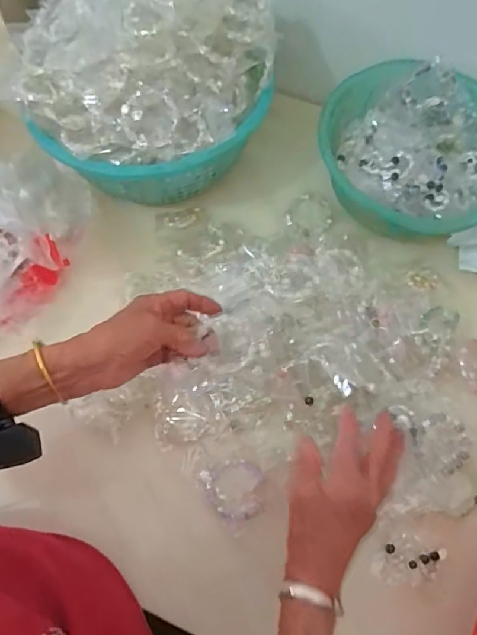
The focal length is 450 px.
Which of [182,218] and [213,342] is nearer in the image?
[213,342]

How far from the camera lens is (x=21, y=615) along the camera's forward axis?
26.7cm

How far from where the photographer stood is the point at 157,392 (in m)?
0.497

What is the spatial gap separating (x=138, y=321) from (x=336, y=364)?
8.21 inches

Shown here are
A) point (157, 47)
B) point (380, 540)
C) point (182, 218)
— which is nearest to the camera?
point (380, 540)

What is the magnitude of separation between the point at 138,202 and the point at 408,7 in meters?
0.589

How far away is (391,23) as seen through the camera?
82.0 cm

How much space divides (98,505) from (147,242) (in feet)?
1.064

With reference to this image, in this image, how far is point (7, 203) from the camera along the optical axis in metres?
0.481

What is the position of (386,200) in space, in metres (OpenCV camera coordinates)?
(0.169, -0.132, 0.531)

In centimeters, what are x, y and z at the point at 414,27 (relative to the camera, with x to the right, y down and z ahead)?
(30.8, -50.5, 84.1)

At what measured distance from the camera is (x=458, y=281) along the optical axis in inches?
22.70

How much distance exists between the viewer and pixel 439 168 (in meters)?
0.528

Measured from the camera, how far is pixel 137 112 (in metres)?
0.519

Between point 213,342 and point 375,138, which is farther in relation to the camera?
point 375,138

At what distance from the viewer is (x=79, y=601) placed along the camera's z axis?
0.328 meters

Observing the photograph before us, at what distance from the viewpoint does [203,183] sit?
1.920 ft

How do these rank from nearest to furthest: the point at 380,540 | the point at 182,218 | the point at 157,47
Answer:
the point at 380,540, the point at 157,47, the point at 182,218

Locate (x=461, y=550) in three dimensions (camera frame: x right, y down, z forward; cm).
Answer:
(22.2, 23.2, 43.4)

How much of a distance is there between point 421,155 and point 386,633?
1.681ft

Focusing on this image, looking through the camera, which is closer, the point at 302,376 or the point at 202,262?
the point at 302,376

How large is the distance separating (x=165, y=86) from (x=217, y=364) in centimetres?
31.6

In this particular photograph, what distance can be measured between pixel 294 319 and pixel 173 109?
0.272 m
